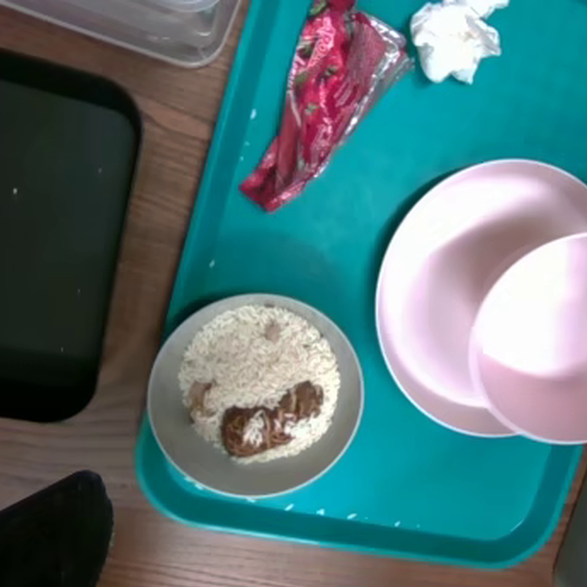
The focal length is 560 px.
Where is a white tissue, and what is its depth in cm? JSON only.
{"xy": [455, 39], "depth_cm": 32.9}
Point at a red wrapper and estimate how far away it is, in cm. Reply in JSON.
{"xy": [349, 62], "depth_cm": 32.3}
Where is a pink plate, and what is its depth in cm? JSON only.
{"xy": [569, 368], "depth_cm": 36.0}
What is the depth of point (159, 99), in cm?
32.0
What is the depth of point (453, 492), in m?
0.404
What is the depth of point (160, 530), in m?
0.359
